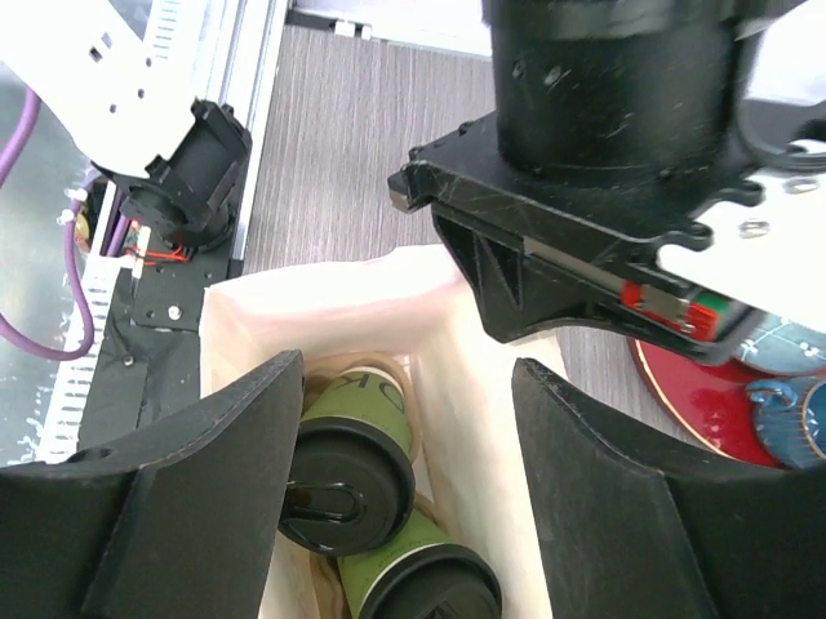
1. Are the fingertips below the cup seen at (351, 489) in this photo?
no
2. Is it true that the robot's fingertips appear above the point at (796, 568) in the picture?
yes
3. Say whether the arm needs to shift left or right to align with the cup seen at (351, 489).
left
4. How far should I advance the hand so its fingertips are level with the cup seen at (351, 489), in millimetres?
19 millimetres
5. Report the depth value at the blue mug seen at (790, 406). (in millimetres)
441 millimetres
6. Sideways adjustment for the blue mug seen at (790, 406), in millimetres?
right by 333 millimetres
